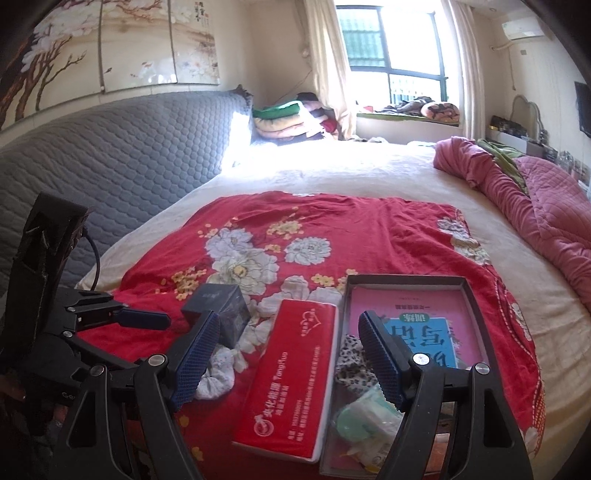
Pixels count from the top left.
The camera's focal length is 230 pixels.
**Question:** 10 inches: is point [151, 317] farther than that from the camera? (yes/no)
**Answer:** no

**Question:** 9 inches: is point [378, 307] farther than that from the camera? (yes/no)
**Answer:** yes

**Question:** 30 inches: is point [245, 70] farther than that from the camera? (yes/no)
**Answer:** yes

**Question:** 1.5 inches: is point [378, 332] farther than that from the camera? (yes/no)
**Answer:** yes

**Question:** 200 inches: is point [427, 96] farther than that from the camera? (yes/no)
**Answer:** no

